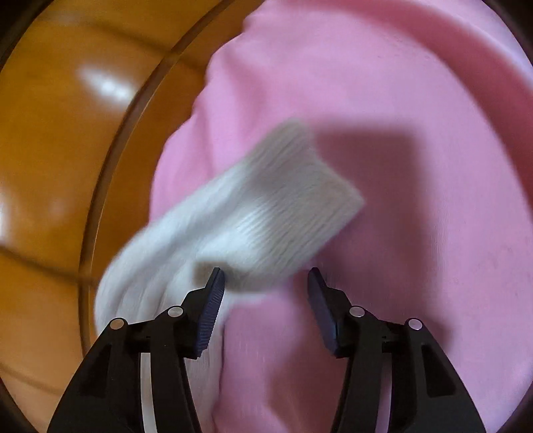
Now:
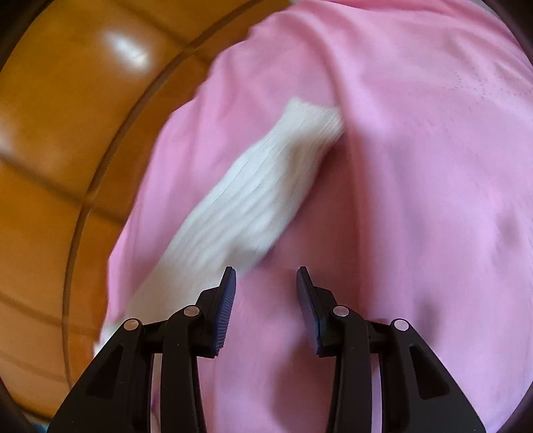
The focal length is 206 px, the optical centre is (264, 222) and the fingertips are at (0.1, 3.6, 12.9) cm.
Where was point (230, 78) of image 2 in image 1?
[240, 75]
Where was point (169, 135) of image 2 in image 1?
[169, 174]
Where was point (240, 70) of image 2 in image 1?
[254, 61]
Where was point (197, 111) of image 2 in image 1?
[203, 131]
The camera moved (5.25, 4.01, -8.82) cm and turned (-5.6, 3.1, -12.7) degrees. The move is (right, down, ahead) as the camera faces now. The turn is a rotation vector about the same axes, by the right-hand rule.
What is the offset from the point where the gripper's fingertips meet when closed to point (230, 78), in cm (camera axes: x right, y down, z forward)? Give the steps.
Same point in image 1: (240, 75)
Lens distortion: too large to triangulate
Depth by eye ≈ 23.3 cm
Right of the camera ≈ -4.7 cm
Down from the camera ≈ -20.3 cm
Offset = (right, down, depth) - fingertips = (-4.7, -20.3, 23.3) - (0.1, 3.6, 12.9) = (-4.8, -23.9, 10.4) cm
Is that point where the fingertips would close? no
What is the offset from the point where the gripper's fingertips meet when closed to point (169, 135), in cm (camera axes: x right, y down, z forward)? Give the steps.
Same point in image 1: (169, 174)
Lens distortion: too large to triangulate
Depth by eye ≈ 27.2 cm
Right of the camera ≈ -14.6 cm
Down from the camera ≈ -13.4 cm
Offset = (right, down, depth) - fingertips = (-14.6, -13.4, 27.2) - (0.1, 3.6, 12.9) = (-14.7, -17.0, 14.3) cm
Is that point where the fingertips would close? no
